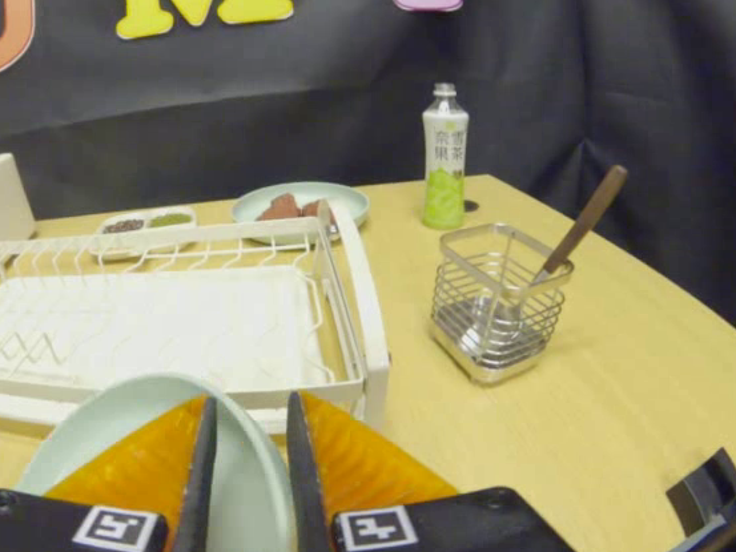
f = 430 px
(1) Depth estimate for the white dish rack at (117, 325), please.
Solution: It's about 14.0 in away.
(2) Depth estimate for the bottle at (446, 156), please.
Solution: It's about 21.1 in away.
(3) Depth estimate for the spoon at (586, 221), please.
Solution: It's about 11.4 in away.
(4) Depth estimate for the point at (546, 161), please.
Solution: It's about 38.6 in away.
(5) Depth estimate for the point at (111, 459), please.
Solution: It's about 3.7 in away.
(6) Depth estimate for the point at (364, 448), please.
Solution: It's about 4.5 in away.
